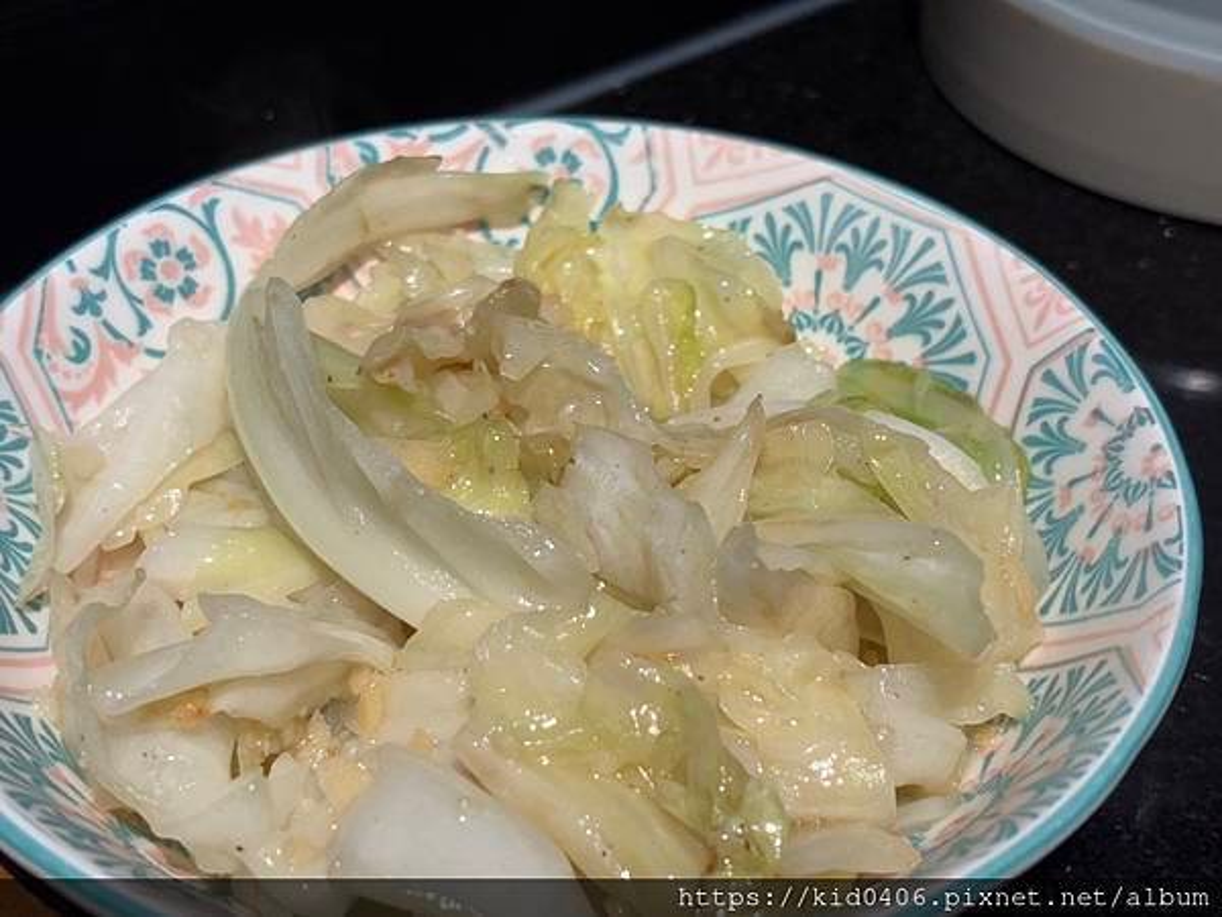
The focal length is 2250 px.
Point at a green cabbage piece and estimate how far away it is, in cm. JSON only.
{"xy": [620, 732], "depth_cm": 33.0}
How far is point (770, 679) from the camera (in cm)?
34.0
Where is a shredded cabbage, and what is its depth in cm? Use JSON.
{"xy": [528, 559], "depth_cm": 34.7}
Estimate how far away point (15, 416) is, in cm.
39.4
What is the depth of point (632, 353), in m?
0.415
